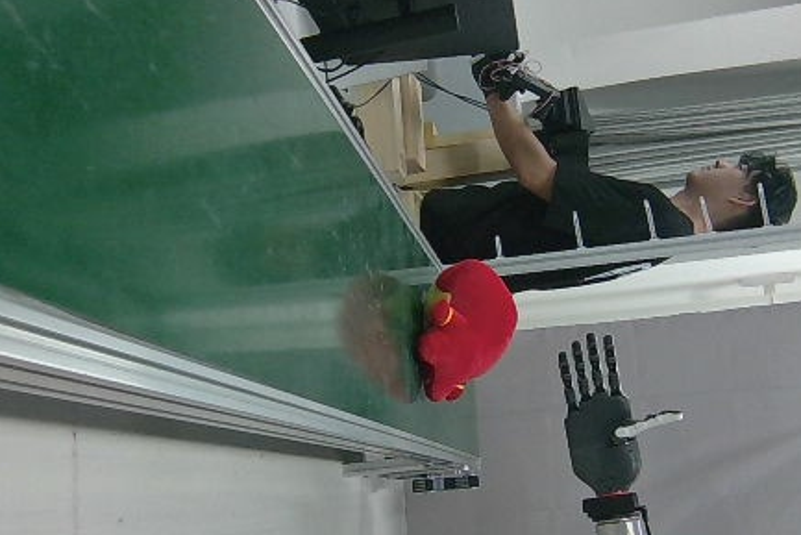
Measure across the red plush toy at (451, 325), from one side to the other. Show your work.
Actual size ≈ 11.5 cm
Opposite edges: (426, 300), (491, 365)
Size in pixels = √((491 − 426)² + (365 − 300)²) = 92 px
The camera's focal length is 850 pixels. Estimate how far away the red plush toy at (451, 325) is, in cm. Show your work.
Distance = focal length × actual size / size in pixels = 850 × 11.5 / 92 = 106.2 cm
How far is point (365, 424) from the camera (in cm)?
73.0
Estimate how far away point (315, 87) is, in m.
0.664
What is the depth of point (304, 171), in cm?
61.4
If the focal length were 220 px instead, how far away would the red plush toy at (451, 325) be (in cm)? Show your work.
Distance = focal length × actual size / size in pixels = 220 × 11.5 / 92 = 27.5 cm
